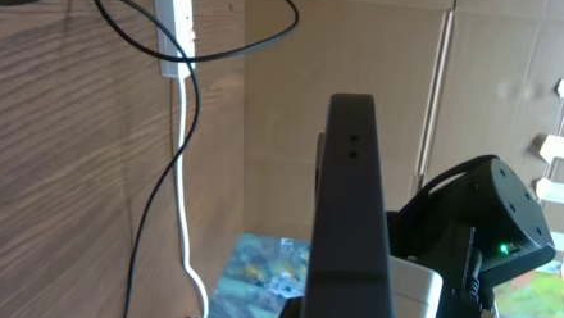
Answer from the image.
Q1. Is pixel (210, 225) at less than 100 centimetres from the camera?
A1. Yes.

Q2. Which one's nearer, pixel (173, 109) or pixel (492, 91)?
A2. pixel (173, 109)

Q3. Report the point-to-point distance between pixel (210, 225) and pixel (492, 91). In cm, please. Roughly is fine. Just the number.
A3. 67

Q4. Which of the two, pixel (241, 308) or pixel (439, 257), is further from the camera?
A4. pixel (241, 308)

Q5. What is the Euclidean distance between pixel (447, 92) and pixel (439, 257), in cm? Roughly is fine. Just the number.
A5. 76

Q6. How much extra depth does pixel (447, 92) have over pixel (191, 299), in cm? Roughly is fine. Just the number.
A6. 19

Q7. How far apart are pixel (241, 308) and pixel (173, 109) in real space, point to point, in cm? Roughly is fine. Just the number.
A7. 76

